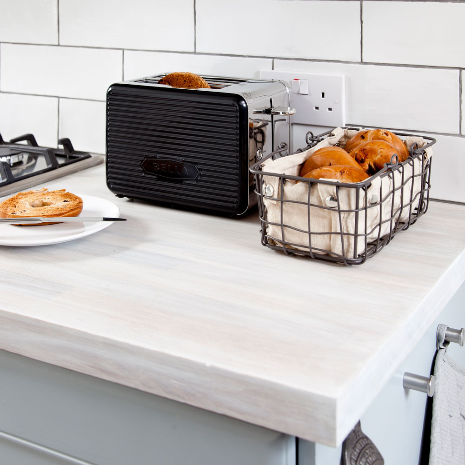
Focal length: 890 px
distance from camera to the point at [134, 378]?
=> 3.5 ft
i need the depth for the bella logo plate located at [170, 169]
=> 4.7 ft
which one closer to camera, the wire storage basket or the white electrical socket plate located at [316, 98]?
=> The wire storage basket
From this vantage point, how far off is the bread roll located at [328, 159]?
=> 4.2 ft
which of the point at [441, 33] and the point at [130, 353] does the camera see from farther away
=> The point at [441, 33]
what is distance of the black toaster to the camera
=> 4.6 ft
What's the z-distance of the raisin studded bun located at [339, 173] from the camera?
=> 4.1 ft
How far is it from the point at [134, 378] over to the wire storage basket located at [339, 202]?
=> 1.2 ft
